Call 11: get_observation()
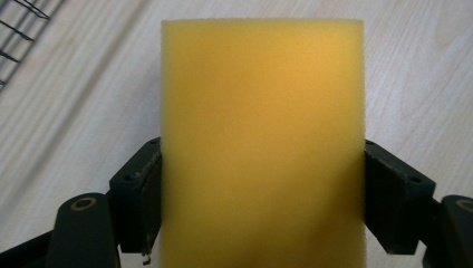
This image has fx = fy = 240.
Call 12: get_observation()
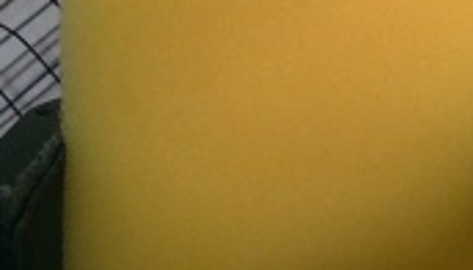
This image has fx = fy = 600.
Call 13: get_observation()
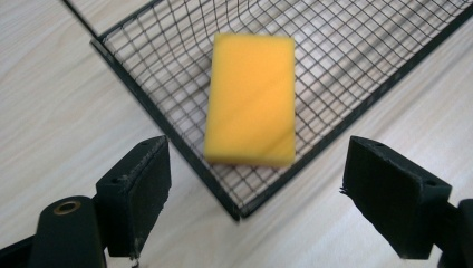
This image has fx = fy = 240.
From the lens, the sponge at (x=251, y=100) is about 18.9 centimetres away.
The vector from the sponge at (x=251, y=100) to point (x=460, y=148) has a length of 19.3 centimetres.
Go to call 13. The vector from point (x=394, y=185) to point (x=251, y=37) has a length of 16.9 centimetres.
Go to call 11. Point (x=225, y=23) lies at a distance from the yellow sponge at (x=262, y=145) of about 3.7 centimetres.
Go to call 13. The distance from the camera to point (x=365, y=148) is 8.4 centimetres.
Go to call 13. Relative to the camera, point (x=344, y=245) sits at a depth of 19.5 centimetres.
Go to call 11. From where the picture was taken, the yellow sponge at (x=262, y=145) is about 7.2 centimetres away.
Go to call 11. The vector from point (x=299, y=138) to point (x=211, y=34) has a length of 4.0 centimetres.
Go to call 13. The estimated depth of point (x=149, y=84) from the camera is 23.0 centimetres.
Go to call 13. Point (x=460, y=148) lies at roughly 21.5 centimetres from the camera.
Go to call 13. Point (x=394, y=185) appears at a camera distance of 7.2 centimetres.
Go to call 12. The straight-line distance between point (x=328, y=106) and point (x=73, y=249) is 3.8 centimetres.
